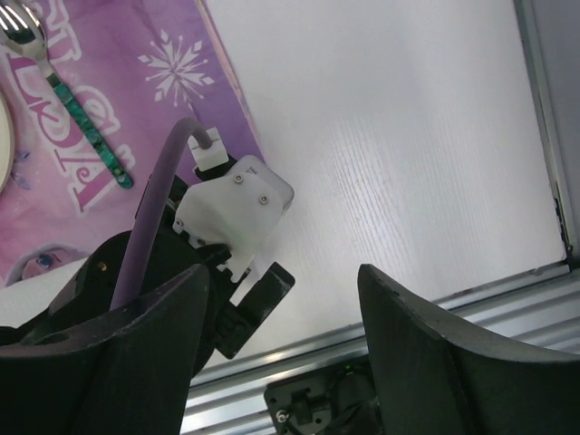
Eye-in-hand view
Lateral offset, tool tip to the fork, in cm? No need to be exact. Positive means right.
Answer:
-25
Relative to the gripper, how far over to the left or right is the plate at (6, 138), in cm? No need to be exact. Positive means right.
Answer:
-27
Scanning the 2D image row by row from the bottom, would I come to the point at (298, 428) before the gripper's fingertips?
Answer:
yes
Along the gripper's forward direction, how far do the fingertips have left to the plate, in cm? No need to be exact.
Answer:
20
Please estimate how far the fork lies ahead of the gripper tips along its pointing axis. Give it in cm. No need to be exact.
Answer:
26
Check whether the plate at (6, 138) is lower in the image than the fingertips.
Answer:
no
